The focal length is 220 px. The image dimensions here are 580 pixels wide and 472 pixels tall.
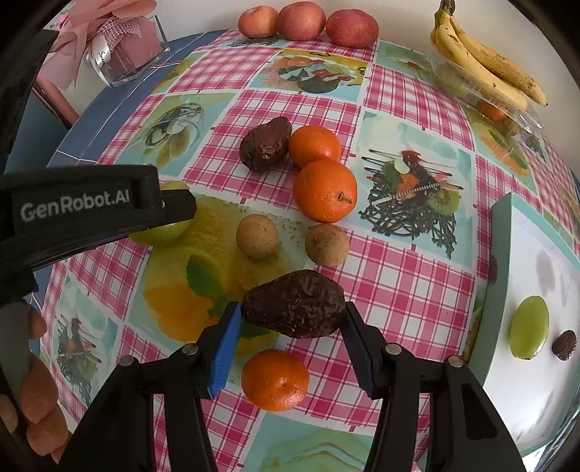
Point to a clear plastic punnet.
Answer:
(508, 108)

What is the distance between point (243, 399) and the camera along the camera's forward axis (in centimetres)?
11.4

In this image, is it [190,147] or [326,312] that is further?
[190,147]

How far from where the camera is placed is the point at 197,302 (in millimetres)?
134

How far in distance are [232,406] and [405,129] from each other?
9.91 inches

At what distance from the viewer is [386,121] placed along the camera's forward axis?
0.160 meters

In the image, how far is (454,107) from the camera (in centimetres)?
16.6

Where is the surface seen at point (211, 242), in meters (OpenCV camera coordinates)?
(-0.052, -0.005, 0.144)

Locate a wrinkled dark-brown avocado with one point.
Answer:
(294, 309)

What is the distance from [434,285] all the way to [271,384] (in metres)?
0.118

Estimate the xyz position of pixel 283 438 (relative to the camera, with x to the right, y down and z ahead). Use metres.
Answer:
(-0.003, 0.120, 0.105)

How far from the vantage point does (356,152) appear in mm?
155

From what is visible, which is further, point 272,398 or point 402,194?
point 402,194

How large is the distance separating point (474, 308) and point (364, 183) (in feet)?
0.412

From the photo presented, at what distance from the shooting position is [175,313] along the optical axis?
13.3 centimetres

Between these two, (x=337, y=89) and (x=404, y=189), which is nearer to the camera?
(x=404, y=189)

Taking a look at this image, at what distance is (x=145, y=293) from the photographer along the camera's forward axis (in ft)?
0.452

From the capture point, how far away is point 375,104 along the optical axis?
0.165 metres

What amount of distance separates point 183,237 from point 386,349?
0.142 m
